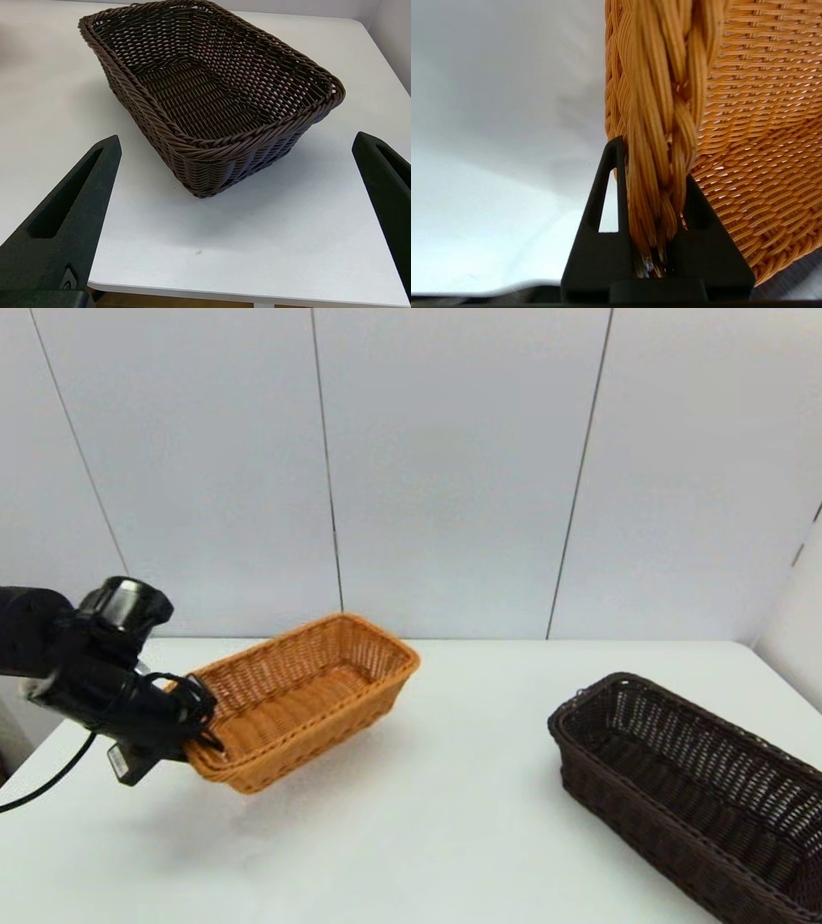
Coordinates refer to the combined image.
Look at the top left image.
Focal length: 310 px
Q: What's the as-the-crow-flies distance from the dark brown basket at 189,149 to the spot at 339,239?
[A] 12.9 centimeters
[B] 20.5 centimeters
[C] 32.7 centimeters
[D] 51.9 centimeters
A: [B]
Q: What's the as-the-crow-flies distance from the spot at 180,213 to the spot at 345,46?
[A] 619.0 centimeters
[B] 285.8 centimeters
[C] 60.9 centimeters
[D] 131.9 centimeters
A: [C]
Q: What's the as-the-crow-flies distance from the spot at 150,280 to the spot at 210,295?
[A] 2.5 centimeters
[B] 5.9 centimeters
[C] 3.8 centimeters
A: [B]
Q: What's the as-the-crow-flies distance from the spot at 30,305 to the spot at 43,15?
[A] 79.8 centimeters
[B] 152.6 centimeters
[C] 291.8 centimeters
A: [A]
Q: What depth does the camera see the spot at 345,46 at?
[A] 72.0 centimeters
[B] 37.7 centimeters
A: [A]
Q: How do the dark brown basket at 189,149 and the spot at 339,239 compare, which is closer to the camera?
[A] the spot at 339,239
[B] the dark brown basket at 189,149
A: [B]
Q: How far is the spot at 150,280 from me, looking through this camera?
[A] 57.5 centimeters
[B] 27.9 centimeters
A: [B]
